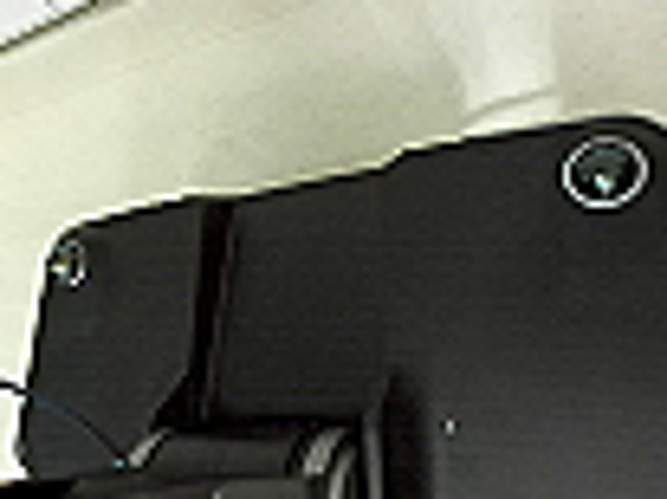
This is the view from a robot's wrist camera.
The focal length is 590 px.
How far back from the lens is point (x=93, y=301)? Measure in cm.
Looks like 62.2 centimetres.
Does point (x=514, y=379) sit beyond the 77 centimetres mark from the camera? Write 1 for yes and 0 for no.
0
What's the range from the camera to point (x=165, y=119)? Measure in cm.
99.9 centimetres.
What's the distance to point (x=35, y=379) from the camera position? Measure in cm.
About 62.9 centimetres.
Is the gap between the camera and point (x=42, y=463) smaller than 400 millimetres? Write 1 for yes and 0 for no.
0
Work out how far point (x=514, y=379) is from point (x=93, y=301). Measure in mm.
Best guess: 438 millimetres.
